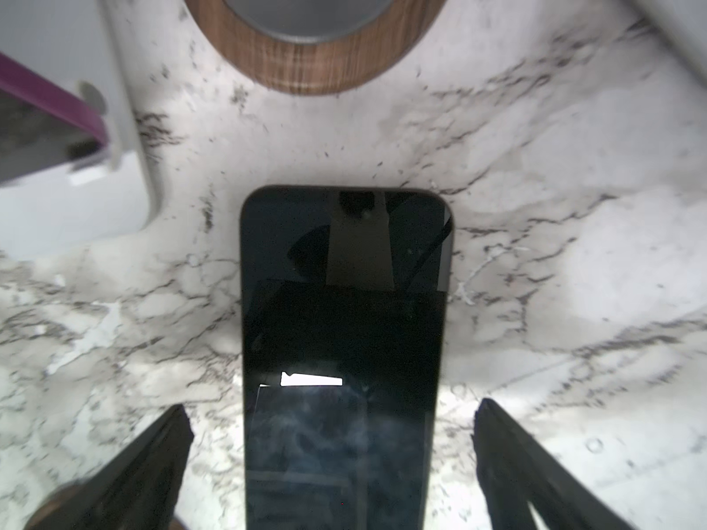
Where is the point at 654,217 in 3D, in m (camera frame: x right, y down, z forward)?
(0.097, -0.015, 0.108)

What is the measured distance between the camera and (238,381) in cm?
11.8

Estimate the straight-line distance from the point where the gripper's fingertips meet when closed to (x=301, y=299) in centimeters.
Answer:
3.8

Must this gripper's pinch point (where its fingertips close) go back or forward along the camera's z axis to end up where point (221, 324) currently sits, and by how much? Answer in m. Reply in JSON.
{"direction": "forward", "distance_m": 0.018}

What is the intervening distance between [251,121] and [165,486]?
0.360 feet

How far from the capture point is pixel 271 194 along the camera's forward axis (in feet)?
0.31

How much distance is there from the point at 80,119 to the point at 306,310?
82mm

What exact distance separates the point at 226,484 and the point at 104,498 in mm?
80

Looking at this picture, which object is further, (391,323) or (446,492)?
(446,492)

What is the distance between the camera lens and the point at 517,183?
0.10 metres

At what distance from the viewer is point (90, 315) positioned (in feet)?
0.37

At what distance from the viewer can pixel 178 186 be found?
10.3cm

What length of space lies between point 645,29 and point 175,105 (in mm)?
152

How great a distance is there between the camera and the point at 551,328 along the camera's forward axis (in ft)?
0.38

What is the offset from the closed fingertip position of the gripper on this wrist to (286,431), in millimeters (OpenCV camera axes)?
(-14, 12, 18)

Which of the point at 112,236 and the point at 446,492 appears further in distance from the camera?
the point at 446,492

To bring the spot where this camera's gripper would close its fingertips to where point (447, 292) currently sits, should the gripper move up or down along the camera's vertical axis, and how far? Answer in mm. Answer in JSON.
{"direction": "up", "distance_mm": 39}

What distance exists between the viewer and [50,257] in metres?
0.11

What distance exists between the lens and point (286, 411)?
0.11 m

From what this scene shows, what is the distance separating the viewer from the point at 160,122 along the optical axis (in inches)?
3.90

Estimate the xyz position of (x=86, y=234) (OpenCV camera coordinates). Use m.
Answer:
(-0.102, -0.011, 0.103)

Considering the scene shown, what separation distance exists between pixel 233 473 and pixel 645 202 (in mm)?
180

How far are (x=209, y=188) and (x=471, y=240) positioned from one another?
96mm

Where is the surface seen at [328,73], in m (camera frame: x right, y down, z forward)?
(-0.009, -0.057, 0.092)
